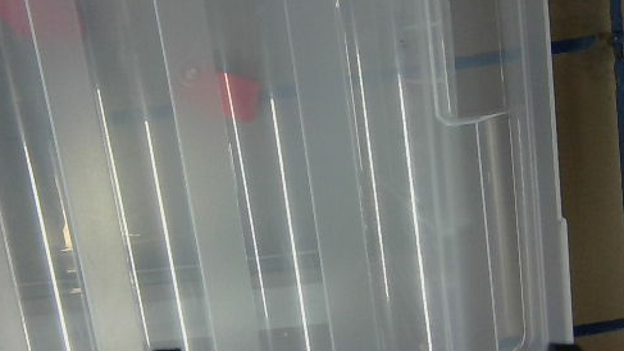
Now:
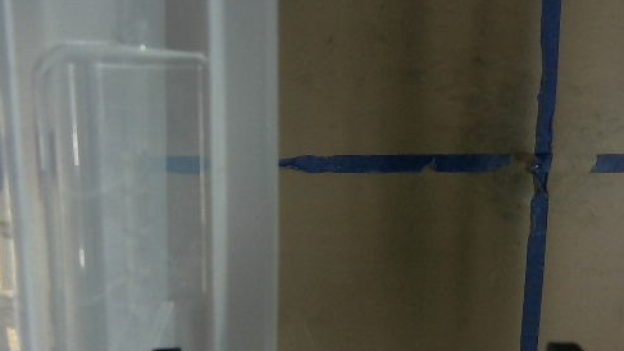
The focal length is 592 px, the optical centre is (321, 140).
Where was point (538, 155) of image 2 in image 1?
[614, 33]
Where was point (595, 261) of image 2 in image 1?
out of view
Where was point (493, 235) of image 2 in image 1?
[591, 93]
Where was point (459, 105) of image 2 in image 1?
[556, 6]
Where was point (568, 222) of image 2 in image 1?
out of view
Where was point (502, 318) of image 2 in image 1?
[605, 152]
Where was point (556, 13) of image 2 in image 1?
out of view
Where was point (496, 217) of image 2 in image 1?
[591, 80]
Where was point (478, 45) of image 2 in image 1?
out of view
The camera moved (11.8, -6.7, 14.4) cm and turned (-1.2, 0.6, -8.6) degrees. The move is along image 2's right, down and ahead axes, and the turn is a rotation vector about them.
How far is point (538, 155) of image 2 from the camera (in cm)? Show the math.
Same point in image 1: (614, 33)
Lens distortion: small
With the camera's turn undone = (614, 33) rotated by (1.2, -0.6, 8.6) degrees = (621, 65)
Shift in y = 65 - 155 = -90 px
Pixels from centre = 65 - 140 = -75 px
Depth = (focal length × move down - pixels from centre × move ahead) / shift = (592 × (-6.7) - (-75) × 14.4) / (-90) = (-3966.4 - (-1080)) / (-90) = -2886.4 / (-90) = 32.1 cm
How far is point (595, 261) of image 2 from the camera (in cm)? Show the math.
Same point in image 1: out of view, so can't triangulate
Estimated depth ≈ 32.8 cm
